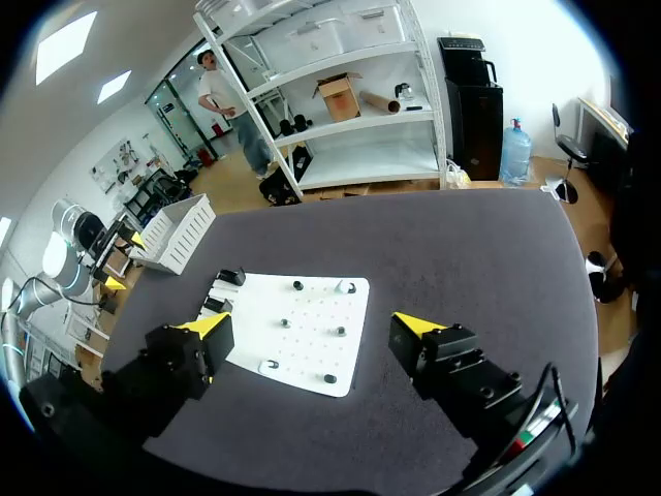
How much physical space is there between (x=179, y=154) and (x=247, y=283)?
4.64 meters

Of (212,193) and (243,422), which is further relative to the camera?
(212,193)

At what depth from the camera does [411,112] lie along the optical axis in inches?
39.43

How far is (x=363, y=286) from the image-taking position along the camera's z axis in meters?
0.28

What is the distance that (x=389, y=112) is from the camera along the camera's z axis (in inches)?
40.89

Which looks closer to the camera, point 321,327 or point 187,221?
point 321,327

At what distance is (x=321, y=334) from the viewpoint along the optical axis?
0.857 ft

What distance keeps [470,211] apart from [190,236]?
63.7cm

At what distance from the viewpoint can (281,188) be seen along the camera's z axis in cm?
177.2

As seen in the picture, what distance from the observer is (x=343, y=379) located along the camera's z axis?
0.697 feet

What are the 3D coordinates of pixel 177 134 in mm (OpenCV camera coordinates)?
(-2648, -2001, 3135)

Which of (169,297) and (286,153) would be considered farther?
(286,153)

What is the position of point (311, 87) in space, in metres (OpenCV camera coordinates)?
(-0.049, -1.198, 1.399)

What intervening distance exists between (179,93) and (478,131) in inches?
179.18

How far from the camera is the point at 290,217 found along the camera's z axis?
45.4 cm

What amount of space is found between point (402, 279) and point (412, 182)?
1.42m

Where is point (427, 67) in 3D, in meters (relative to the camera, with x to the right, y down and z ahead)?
(0.545, -0.865, 0.727)

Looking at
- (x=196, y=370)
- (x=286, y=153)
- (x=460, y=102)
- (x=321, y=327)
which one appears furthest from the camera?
(x=286, y=153)

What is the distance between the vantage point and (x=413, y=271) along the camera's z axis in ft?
0.90

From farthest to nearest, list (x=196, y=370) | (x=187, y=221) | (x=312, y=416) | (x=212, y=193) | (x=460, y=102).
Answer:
(x=212, y=193)
(x=460, y=102)
(x=187, y=221)
(x=312, y=416)
(x=196, y=370)

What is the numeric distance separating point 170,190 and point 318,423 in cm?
277.1

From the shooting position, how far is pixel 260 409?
217mm

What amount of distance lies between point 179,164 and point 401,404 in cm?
491.2
